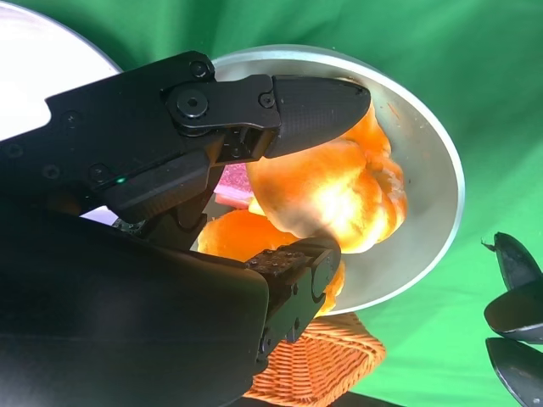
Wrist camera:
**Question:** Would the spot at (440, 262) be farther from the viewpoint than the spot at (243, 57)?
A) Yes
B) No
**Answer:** A

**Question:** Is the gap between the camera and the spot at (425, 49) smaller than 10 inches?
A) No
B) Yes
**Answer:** B

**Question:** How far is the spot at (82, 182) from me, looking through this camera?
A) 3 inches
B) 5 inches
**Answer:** A

